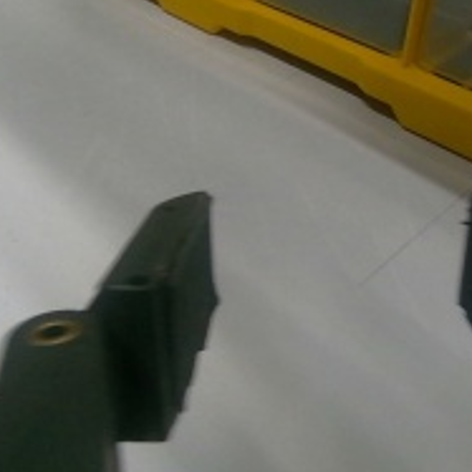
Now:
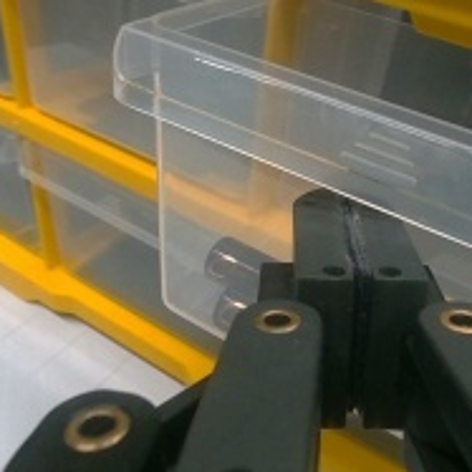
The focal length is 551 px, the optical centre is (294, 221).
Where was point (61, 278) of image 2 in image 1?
[244, 0]
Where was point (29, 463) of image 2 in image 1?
on the gripper
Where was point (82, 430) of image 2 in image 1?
on the gripper
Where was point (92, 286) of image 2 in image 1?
[271, 5]
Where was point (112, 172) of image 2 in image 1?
out of view
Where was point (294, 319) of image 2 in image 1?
on the gripper
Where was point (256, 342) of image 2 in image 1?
on the gripper
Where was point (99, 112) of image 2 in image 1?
out of view
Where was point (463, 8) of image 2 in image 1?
out of view
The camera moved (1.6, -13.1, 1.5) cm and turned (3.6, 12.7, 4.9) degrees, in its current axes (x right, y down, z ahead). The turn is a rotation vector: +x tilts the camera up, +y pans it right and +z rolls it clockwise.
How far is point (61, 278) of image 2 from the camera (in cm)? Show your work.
Match in image 1: (244, 0)
Lens distortion: small
Corrected for the turn = (244, 0) rotated by (-3.6, -12.7, -4.9) degrees = (101, 40)
Parallax in y = 40 - 278 = -238 px
Pixels from centre = 40 - 221 = -181 px
Depth = (focal length · move down - pixels from centre · move ahead) / parallax = (551 · (-13.1) - (-181) · 1.5) / (-238) = (-7218.1 - (-271.5)) / (-238) = -6946.6 / (-238) = 29.2 cm
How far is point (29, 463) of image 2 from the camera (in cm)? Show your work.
Match in image 1: it moves with the camera, so can't triangulate
Depth by eye ≈ 5.4 cm
